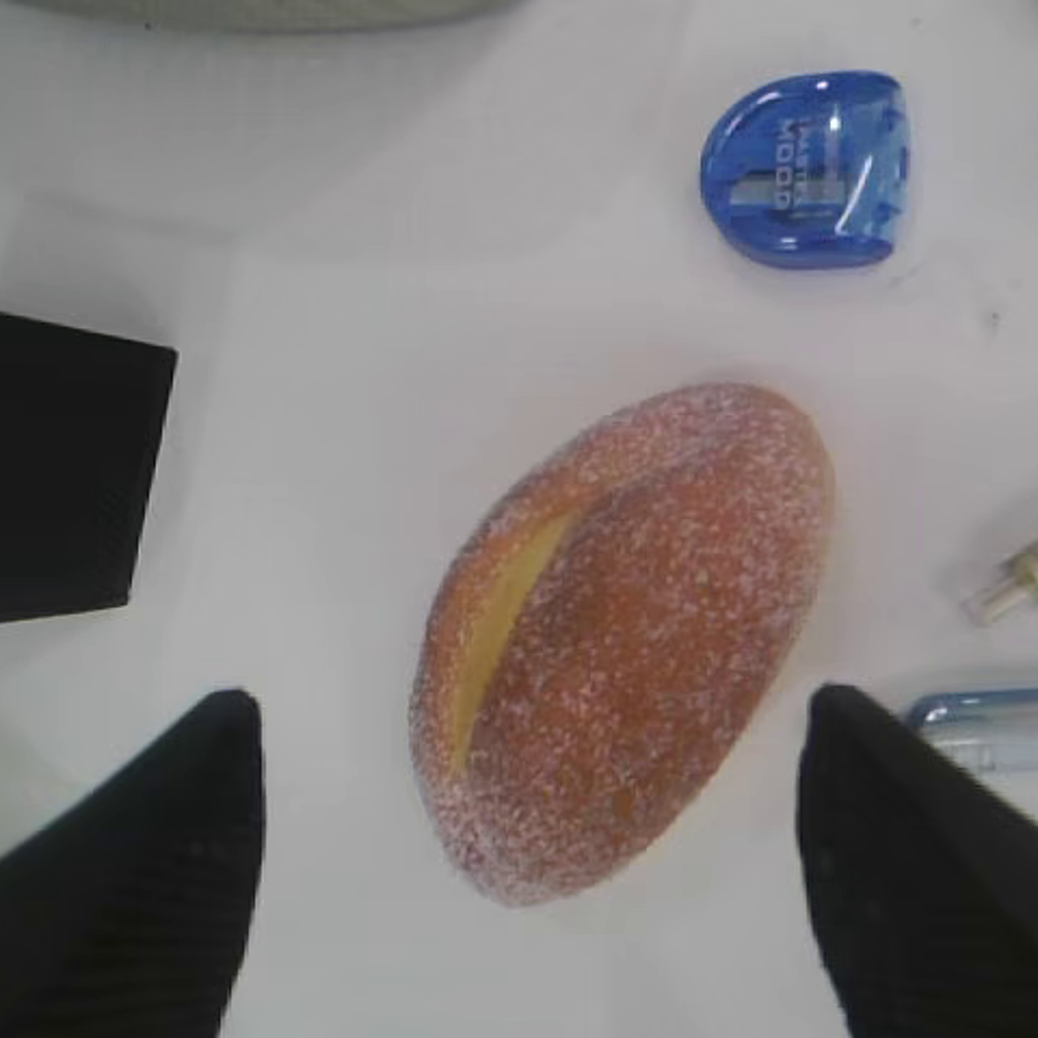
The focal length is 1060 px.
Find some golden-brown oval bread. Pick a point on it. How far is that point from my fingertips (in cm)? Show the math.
Where the fingertips would meet: pixel (531, 764), depth: about 12.0 cm
Golden-brown oval bread: pixel (621, 610), depth: about 18.0 cm
Forward = object depth - fingertip depth = 18.0 - 12.0 = 6.0 cm
Right of the fingertips: about 1.7 cm
Down from the fingertips: about -1.0 cm
Straight-line distance = sqrt(forward^2 + right^2 + down^2) = sqrt(6.0^2 + 1.7^2 + (-1.0)^2) = 6.3 cm
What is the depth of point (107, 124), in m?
0.29
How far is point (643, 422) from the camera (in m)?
0.20
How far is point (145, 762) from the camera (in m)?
0.10
